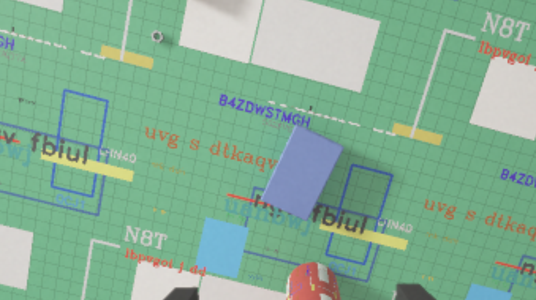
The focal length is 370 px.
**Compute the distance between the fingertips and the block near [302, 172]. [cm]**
21.4 cm.

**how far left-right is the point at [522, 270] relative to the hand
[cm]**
Right by 23.9 cm.

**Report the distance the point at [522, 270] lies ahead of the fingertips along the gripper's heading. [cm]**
23.8 cm.

